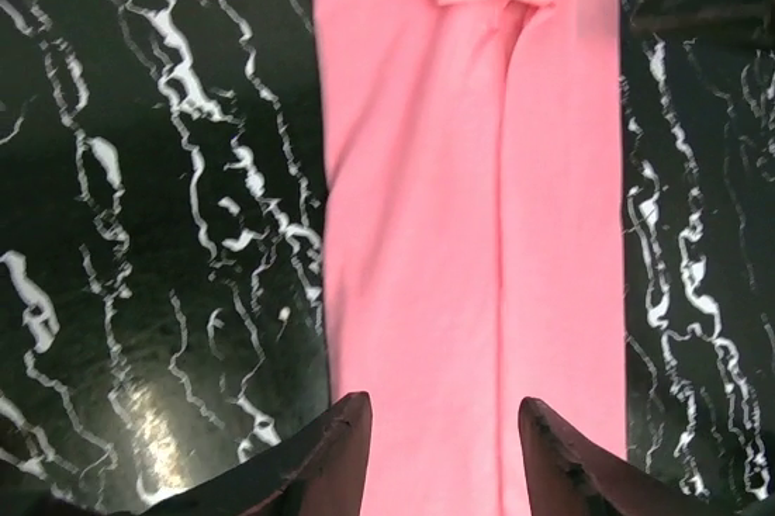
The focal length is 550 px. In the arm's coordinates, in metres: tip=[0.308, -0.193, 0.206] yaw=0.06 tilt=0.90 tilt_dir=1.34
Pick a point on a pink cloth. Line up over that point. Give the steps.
Pink cloth: at (473, 232)
Spot straight below the gripper: (340, 363)
Error right in the image ≈ 0.083 m
Error up in the image ≈ 0.083 m
Image right, in the arm's axes = (cos(yaw), sin(yaw)) = (cos(0.06), sin(0.06)) = (0.998, 0.060)
Image up, in the arm's axes = (-sin(yaw), cos(yaw)) = (-0.060, 0.998)
Move = error right × image right + error up × image up = 0.083 × (0.998, 0.060) + 0.083 × (-0.060, 0.998) = (0.078, 0.088) m
Goal = tip + move = (0.308, -0.193) + (0.078, 0.088) = (0.386, -0.105) m
Distance to move = √(0.078² + 0.088²) = 0.118 m
Lined up before moving (within 0.02 m)? 0.118 ≥ 0.02, so no
